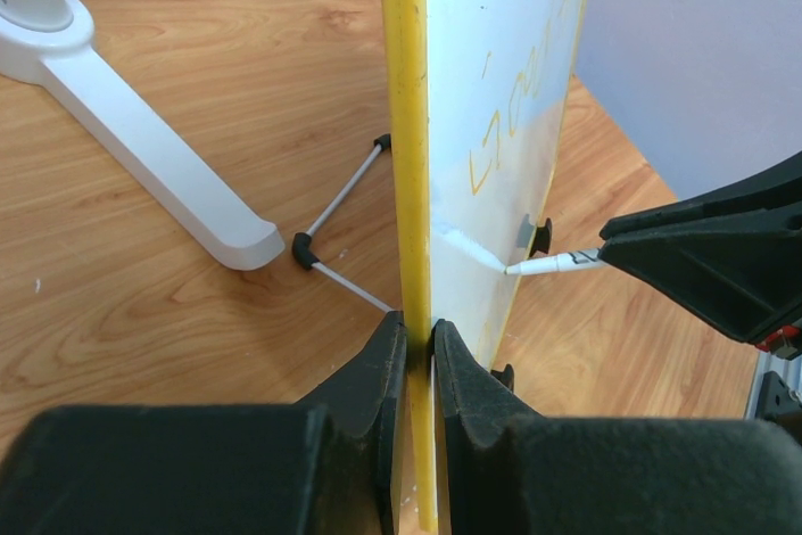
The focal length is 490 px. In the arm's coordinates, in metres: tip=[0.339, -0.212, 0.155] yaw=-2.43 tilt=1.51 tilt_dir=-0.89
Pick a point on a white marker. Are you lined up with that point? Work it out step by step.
White marker: at (572, 261)
Going straight down, the gripper lands at: (420, 328)
Error right in the picture ≈ 0.103 m
Error up in the picture ≈ 0.081 m
Picture right, in the arm's axes = (cos(yaw), sin(yaw)) = (cos(-2.43), sin(-2.43)) = (-0.757, -0.653)
Picture up, in the arm's axes = (-sin(yaw), cos(yaw)) = (0.653, -0.757)
Move = error right × picture right + error up × picture up = 0.103 × (-0.757, -0.653) + 0.081 × (0.653, -0.757) = (-0.025, -0.129) m
Goal = tip + move = (0.339, -0.212) + (-0.025, -0.129) = (0.314, -0.341) m
Length of the move = √((-0.025)² + (-0.129)²) = 0.131 m
Lined up (within 0.02 m)? 0.131 ≥ 0.02, so no
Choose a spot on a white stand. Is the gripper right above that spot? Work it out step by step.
White stand: at (26, 23)
Going straight down, the gripper lands at: (420, 328)
Error right in the picture ≈ -0.185 m
Error up in the picture ≈ 0.176 m
Picture right, in the arm's axes = (cos(yaw), sin(yaw)) = (cos(-2.43), sin(-2.43)) = (-0.757, -0.653)
Picture up, in the arm's axes = (-sin(yaw), cos(yaw)) = (0.653, -0.757)
Move = error right × picture right + error up × picture up = -0.185 × (-0.757, -0.653) + 0.176 × (0.653, -0.757) = (0.255, -0.012) m
Goal = tip + move = (0.339, -0.212) + (0.255, -0.012) = (0.594, -0.224) m
Length of the move = √(0.255² + (-0.012)²) = 0.255 m
Lined up (within 0.02 m)? 0.255 ≥ 0.02, so no
